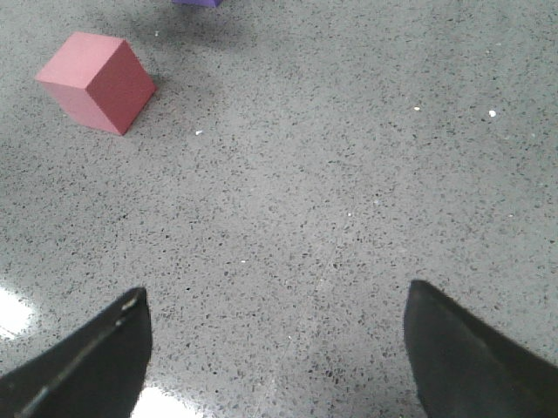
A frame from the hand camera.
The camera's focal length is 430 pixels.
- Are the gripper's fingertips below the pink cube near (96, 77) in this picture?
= yes
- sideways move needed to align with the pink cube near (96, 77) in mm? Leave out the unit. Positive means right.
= -149
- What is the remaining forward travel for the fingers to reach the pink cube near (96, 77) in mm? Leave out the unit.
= 260
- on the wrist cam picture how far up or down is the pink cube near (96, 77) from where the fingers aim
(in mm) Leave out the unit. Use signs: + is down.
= -40
